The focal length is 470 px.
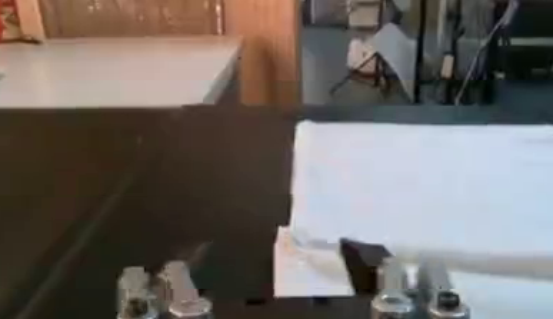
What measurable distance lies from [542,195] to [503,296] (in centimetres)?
14.3

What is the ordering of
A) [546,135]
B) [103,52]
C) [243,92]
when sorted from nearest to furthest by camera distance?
[546,135], [103,52], [243,92]

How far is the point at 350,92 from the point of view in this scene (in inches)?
140.47

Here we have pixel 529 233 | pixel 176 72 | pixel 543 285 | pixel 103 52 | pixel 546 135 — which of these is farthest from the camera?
pixel 103 52

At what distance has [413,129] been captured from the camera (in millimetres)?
512

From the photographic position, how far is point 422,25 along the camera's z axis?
328.8 centimetres

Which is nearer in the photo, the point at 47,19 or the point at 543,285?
the point at 543,285

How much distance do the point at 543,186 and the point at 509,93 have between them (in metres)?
3.458

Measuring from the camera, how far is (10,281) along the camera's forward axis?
29.5 cm

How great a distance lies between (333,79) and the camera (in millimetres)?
3975

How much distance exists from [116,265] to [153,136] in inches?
9.06

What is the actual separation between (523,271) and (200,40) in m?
0.917

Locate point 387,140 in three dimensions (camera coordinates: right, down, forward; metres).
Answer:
(0.112, -0.019, 0.482)

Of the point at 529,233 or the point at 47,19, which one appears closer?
the point at 529,233

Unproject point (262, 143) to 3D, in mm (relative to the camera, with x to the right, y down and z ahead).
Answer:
(-16, -17, 492)

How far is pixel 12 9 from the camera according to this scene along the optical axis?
1.110m

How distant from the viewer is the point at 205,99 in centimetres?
64.2

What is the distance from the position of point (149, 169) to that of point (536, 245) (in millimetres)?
318

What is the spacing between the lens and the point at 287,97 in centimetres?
106.6

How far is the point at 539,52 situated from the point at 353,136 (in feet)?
13.166

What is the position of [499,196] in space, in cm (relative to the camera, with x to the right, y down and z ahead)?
(17.4, 2.9, 37.9)

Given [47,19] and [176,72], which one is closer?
[176,72]

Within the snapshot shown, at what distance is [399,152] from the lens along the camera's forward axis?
0.456 m
